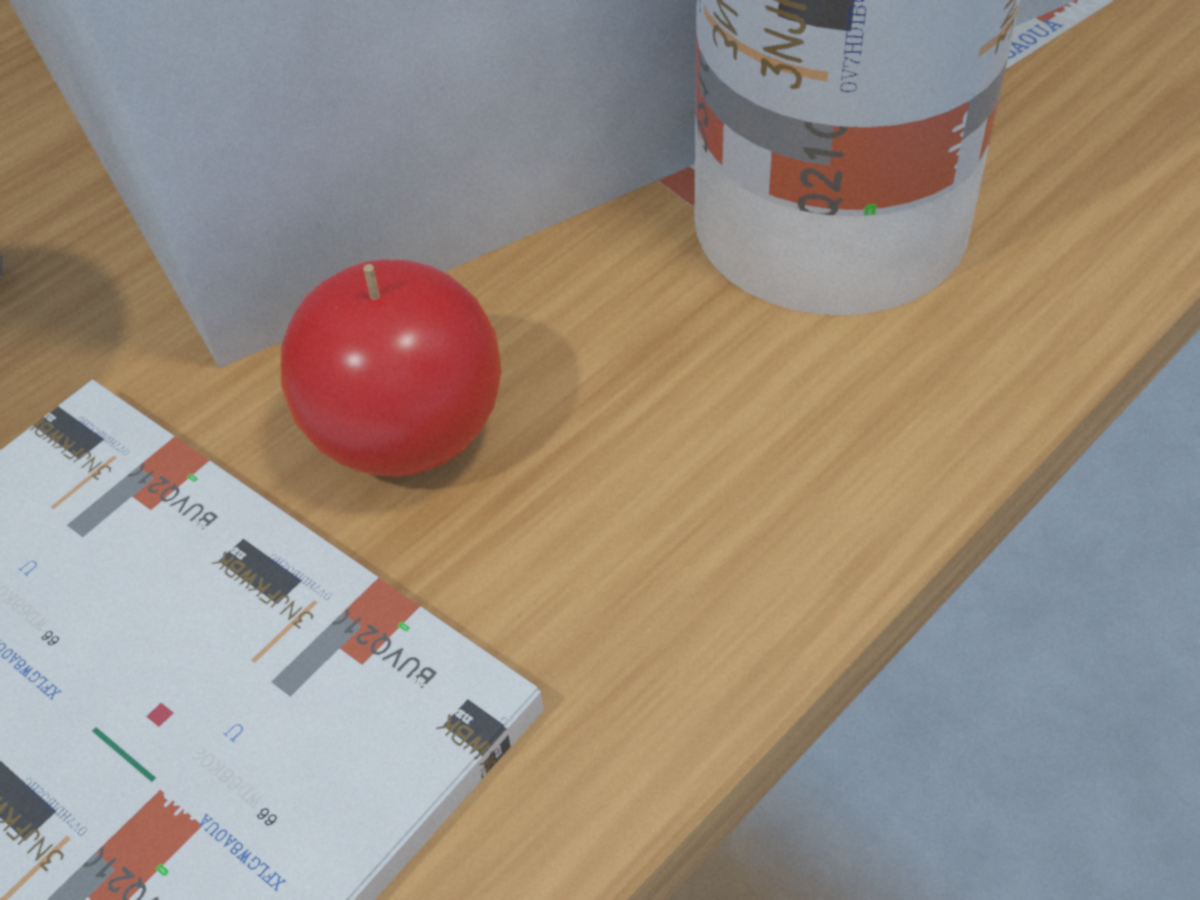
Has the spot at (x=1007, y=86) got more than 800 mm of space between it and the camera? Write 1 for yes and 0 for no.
0
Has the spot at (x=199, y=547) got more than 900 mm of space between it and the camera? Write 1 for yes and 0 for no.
0
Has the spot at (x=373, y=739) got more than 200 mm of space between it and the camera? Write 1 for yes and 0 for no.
1
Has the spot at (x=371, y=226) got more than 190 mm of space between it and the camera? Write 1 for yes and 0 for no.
1
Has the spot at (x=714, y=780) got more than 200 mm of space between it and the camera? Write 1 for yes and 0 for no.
1
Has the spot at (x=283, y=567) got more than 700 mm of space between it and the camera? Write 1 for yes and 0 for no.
0
